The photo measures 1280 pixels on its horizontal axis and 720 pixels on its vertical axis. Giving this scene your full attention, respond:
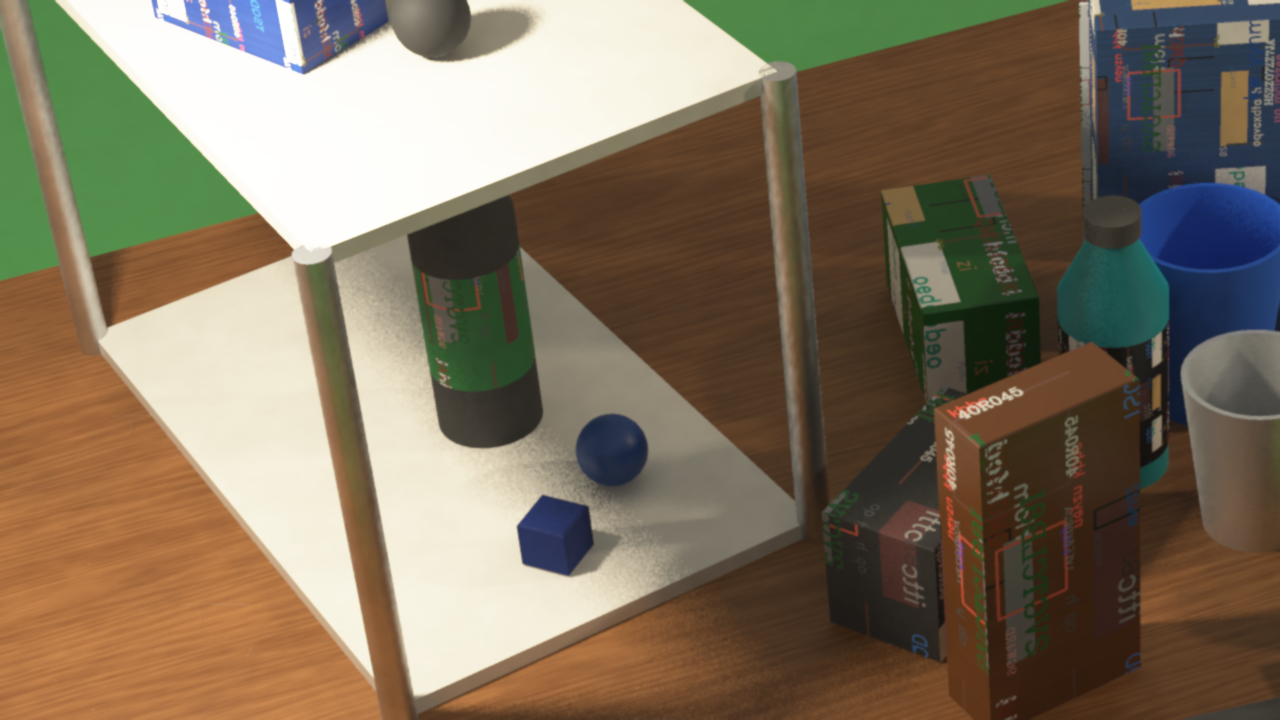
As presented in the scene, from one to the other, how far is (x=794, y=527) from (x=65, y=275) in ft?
1.576

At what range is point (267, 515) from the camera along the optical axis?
173.3 centimetres

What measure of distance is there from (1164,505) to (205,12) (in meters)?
0.568

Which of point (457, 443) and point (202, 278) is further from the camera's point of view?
point (202, 278)

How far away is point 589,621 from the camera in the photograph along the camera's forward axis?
163.5 centimetres

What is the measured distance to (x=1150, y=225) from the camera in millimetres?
1721

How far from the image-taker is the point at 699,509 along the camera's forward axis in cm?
170.1

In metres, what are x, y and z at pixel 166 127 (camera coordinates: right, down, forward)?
(-0.528, -0.259, 3.505)

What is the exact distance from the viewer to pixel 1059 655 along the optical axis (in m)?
1.543

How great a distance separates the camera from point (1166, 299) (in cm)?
163.9

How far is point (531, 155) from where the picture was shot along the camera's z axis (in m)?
1.482

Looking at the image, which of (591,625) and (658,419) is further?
(658,419)

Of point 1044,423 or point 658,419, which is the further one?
point 658,419

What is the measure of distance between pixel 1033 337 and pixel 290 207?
0.478m

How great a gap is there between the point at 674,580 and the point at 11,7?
1.619 feet

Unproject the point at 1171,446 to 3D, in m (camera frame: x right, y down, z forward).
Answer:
(0.291, 0.047, 1.721)

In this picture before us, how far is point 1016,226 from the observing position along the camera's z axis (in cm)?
191.0

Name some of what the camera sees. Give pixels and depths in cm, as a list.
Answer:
- block (555, 535): 165.0 cm
